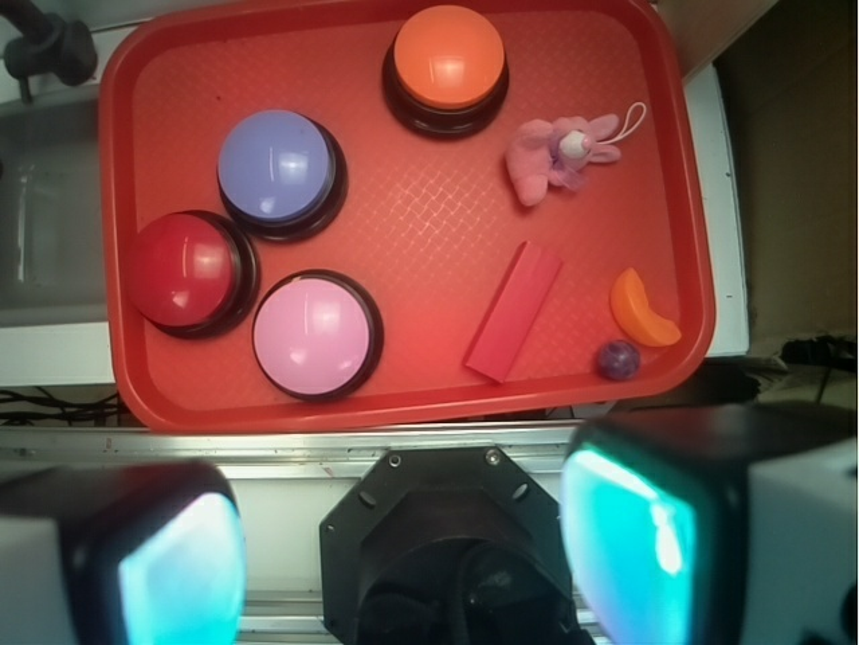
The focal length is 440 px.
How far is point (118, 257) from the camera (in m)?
0.289
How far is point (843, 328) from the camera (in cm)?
24.0
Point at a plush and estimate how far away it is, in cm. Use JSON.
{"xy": [557, 153], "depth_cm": 27.9}
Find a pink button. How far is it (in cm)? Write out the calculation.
Position in the image: (314, 337)
Opposite edges: (254, 335), (381, 335)
Size in pixels = 381 - 254 = 127 px
True size ≈ 7.8 cm
Depth = focal length × true size / size in pixels = 440 × 7.8 / 127 = 27.0 cm
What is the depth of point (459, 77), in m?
0.270
